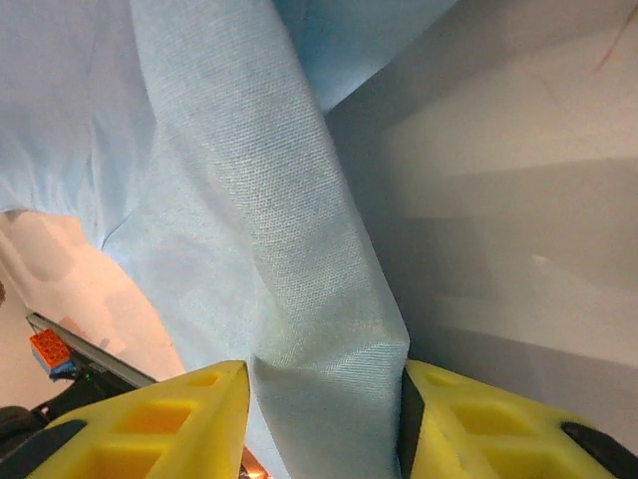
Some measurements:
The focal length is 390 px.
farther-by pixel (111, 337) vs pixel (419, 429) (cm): 34
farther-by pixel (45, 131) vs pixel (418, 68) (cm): 16
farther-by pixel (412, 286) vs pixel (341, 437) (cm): 4
